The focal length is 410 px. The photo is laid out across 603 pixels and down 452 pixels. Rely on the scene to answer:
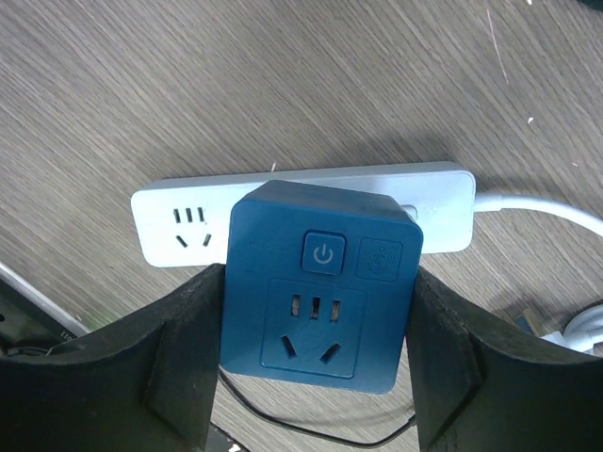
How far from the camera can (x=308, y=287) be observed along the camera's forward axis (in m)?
0.123

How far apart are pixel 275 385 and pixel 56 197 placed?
183mm

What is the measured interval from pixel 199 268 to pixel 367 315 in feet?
0.499

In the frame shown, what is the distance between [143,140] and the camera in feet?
0.740

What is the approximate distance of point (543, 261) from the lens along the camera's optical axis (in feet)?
0.770

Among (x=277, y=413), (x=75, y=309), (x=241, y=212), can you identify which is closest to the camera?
(x=241, y=212)

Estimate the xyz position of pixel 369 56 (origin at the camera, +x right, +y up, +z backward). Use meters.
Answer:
(0.034, 0.084, -0.202)

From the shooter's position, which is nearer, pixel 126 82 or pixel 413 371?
pixel 413 371

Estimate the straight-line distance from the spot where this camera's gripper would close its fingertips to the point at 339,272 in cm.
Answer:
3.0

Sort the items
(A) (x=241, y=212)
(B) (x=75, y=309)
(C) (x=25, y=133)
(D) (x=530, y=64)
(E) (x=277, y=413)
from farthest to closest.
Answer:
(E) (x=277, y=413) > (B) (x=75, y=309) > (C) (x=25, y=133) > (D) (x=530, y=64) > (A) (x=241, y=212)

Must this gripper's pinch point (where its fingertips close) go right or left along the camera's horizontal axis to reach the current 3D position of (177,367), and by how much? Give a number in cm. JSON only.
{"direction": "left", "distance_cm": 3.3}

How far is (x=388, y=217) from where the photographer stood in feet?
0.390

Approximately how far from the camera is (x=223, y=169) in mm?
228

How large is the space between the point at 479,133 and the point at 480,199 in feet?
0.117

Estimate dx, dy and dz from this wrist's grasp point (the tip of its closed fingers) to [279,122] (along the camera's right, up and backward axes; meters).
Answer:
(-0.015, 0.073, -0.068)

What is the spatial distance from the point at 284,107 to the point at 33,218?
16.5 cm

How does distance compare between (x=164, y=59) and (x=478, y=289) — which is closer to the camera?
(x=164, y=59)

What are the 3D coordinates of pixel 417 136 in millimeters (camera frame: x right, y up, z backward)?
(62, 48, -214)

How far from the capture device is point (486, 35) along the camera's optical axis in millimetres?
194

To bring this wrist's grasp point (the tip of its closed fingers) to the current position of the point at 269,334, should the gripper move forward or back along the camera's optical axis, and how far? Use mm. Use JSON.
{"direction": "back", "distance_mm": 21}

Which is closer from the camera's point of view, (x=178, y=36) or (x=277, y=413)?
(x=178, y=36)

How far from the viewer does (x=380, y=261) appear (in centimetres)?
12.0

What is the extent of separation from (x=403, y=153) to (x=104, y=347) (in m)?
0.179

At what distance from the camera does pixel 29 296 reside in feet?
0.882

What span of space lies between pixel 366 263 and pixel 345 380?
40 mm

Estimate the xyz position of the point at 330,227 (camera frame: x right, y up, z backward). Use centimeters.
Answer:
(0.9, 0.0, -11.9)

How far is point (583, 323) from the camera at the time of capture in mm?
236
